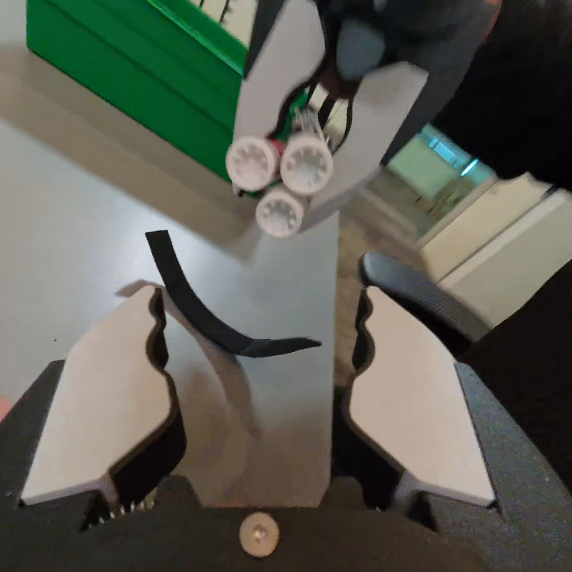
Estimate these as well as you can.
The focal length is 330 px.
**How far is it from pixel (347, 171) over to pixel (152, 97) in cm?**
27.4 centimeters.

**Can you tell how far pixel (347, 171) is from the camera in cm?**
17.8 centimeters.

**is pixel (94, 170) closer than 16 centimeters to the camera**
No.

**Tell me how far into the scene pixel (467, 49) sits, measured from the camera. Report lengths in cm.**
15.8 centimeters.

**Of the two, pixel (152, 97) and pixel (49, 336), which one is farther back?**
Pixel (152, 97).

**I want the one farther from the camera, pixel (46, 131) or pixel (516, 151).**
Pixel (516, 151).

**Pixel (46, 131) to pixel (94, 170), how far in cm?**
4.8 centimeters.

**Estimate the real-world distance between pixel (516, 151) and pixel (49, 336). Report lengths in cm.**
37.4 centimeters.

